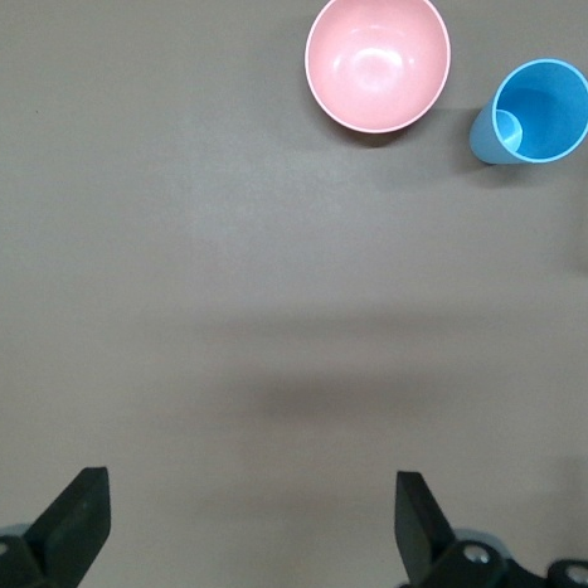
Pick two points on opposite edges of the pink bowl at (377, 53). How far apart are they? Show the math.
Physical span ≈ 13.6 cm
Edges: (306, 66), (448, 66)
Apparent span = 448 − 306 = 142 px
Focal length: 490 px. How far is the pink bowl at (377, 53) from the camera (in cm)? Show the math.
Depth = focal length × physical span / apparent span = 490 × 13.6 / 142 = 46.9 cm
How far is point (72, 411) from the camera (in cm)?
57.3
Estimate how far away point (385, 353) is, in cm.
54.5
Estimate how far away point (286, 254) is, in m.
0.535
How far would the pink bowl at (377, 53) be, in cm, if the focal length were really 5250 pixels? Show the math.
Depth = focal length × physical span / apparent span = 5250 × 13.6 / 142 = 502.8 cm
